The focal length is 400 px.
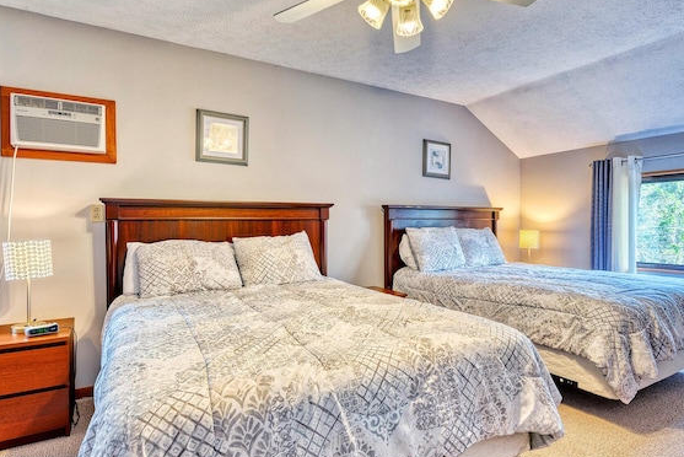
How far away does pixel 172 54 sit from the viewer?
300cm

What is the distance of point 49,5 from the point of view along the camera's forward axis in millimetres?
2496

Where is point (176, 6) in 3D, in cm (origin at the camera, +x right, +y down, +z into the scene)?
(-100, -134, 248)

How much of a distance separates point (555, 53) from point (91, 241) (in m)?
3.64

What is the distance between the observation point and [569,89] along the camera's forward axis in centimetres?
370

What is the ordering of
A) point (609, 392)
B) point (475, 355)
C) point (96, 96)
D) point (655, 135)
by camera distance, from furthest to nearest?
point (655, 135)
point (96, 96)
point (609, 392)
point (475, 355)

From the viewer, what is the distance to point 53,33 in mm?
2654

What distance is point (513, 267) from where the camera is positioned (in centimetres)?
393

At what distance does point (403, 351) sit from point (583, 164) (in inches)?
162

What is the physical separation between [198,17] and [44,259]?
1719 millimetres

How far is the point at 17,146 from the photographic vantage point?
8.42ft

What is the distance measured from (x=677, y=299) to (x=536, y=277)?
934 mm

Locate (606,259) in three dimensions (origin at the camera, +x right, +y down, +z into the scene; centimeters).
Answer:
(280, 33, 416)

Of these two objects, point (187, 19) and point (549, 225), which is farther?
point (549, 225)

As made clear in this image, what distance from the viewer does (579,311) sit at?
95.7 inches

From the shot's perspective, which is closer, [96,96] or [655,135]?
[96,96]

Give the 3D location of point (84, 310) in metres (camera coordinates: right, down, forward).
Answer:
(-1.70, 0.54, 2.76)

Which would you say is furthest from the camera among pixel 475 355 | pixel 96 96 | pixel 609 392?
pixel 96 96

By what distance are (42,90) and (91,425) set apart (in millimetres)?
2359

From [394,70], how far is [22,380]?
129 inches

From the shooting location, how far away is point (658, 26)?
8.54 ft

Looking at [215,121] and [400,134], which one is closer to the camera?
[215,121]

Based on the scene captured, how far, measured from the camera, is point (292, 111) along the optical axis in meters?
3.49
